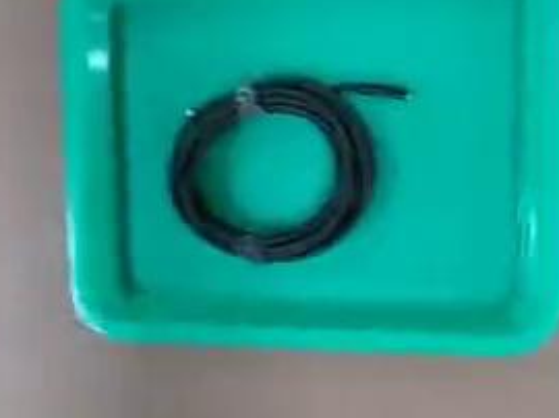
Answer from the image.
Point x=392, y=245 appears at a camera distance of 55.3 cm.
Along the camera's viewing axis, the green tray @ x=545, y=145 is 50.8 cm out.
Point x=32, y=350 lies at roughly 61.8 cm from the camera.
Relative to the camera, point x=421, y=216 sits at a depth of 54.7 cm.
